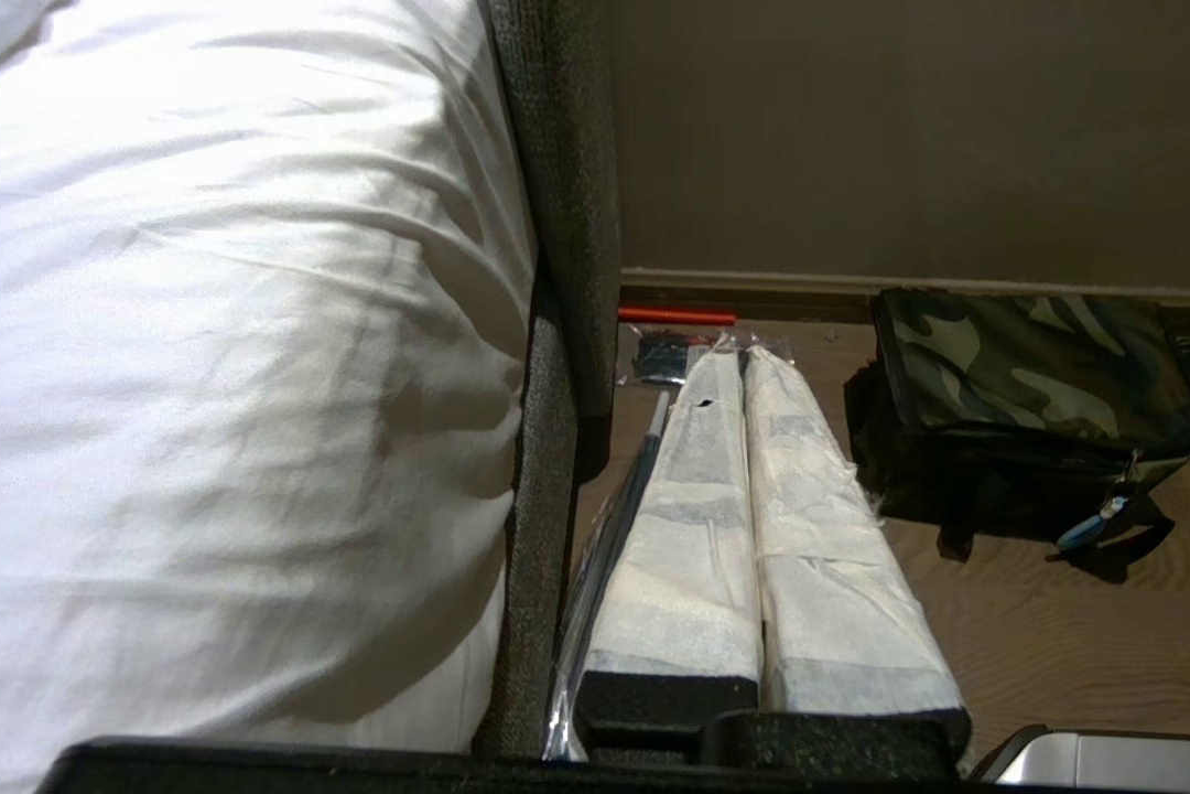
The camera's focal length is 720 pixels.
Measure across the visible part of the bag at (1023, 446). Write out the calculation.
Real span ≈ 26.8 cm
Edge pixels: (1011, 535), (1044, 296)
Apparent span = √((1044 - 1011)² + (535 - 296)²) = 241 px
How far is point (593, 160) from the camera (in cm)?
52.8
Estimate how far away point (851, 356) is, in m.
0.952
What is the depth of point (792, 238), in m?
0.877
